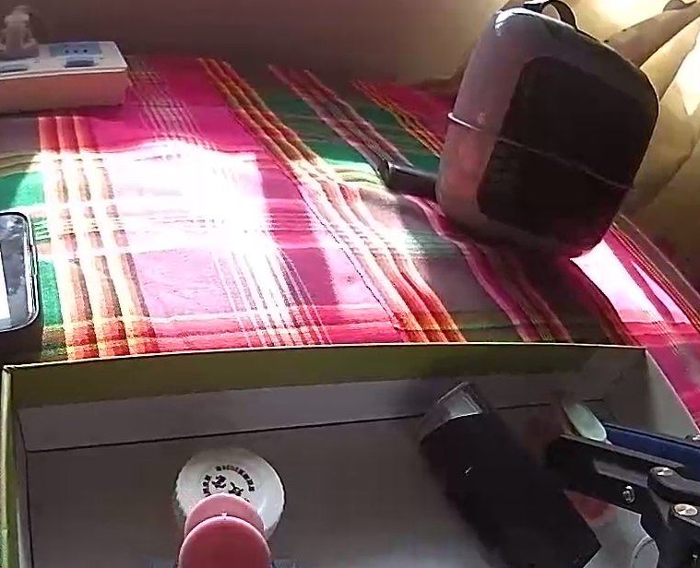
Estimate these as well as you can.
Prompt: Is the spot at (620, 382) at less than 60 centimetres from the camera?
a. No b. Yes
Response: b. Yes

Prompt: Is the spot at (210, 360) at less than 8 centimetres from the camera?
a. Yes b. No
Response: b. No

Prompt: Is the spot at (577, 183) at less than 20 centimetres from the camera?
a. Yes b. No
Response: b. No

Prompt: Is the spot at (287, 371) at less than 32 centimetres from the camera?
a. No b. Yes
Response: b. Yes

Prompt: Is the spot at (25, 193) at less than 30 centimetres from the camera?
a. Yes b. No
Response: a. Yes

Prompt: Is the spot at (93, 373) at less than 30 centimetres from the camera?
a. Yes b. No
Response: a. Yes

